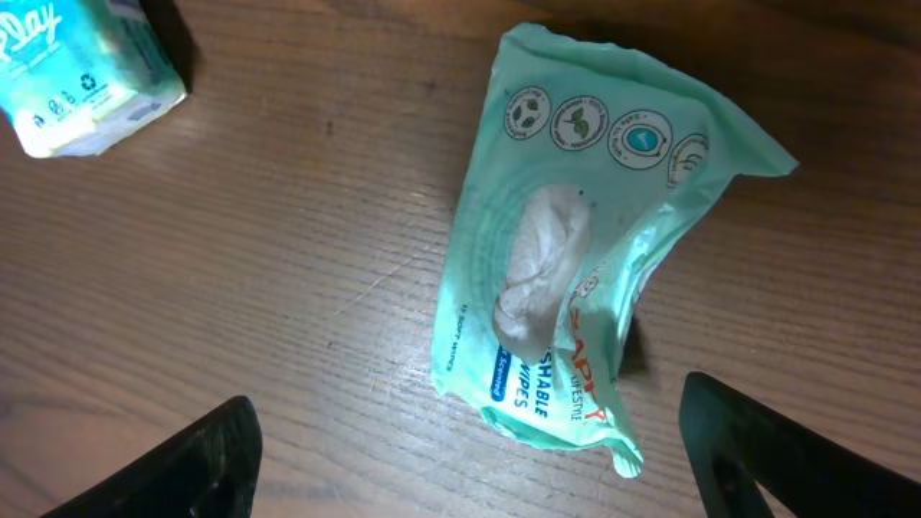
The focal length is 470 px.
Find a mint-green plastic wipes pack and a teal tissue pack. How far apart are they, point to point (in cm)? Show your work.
Mint-green plastic wipes pack: pixel (615, 146), depth ~ 10.9 cm
Teal tissue pack: pixel (91, 81), depth ~ 14.4 cm
Offset across the image ~ 15.4 cm
Depth offset = 14.4 - 10.9 = 3.5 cm
Total distance = sqrt(offset across the image**2 + depth offset**2) = sqrt(15.4**2 + 3.5**2) = 15.8 cm
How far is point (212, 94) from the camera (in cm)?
16.7
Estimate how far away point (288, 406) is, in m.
0.189
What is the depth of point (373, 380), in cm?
17.8
